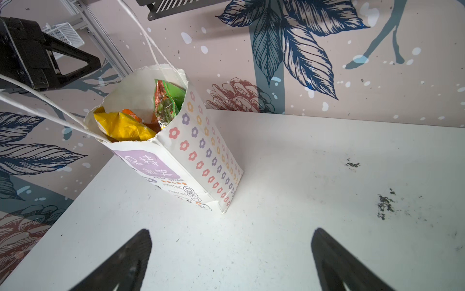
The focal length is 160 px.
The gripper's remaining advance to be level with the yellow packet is 18.0 centimeters.
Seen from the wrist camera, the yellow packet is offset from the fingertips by 18.1 centimeters left.
